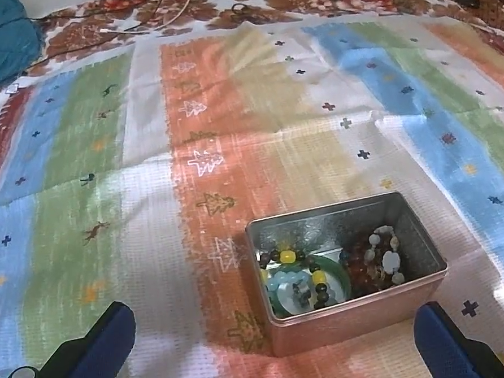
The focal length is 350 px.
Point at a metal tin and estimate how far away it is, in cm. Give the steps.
Pixel: (319, 231)
Endpoints: (331, 205), (365, 333)
Apparent size = √((365 - 331)² + (333 - 205)²) = 132 px
Actual size ≈ 11.0 cm
Depth = focal length · actual size / apparent size = 350 · 11.0 / 132 = 29.2 cm
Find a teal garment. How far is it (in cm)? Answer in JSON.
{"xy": [2, 42], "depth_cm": 61.1}
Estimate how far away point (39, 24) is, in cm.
74.7
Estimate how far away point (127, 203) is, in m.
0.368
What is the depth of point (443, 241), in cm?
32.1
